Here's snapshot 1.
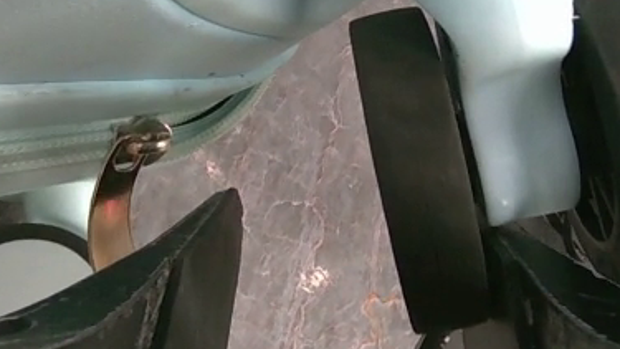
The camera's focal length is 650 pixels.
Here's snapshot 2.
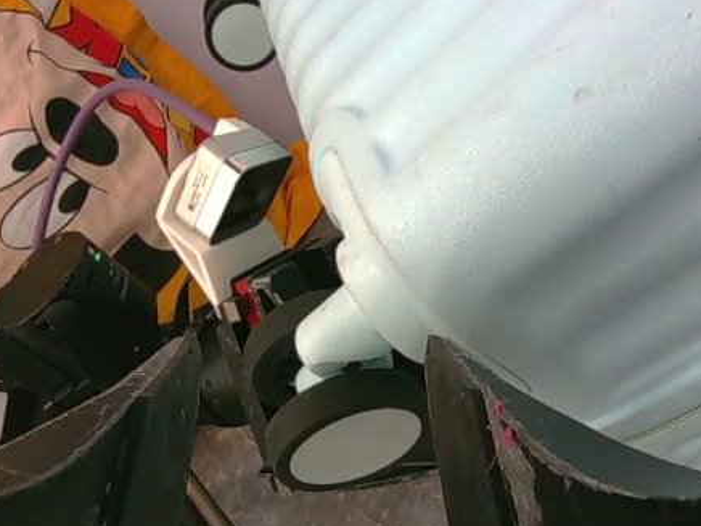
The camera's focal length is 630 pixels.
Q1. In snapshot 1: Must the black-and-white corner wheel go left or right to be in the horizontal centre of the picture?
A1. left

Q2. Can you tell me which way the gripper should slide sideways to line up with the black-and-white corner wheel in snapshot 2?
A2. left

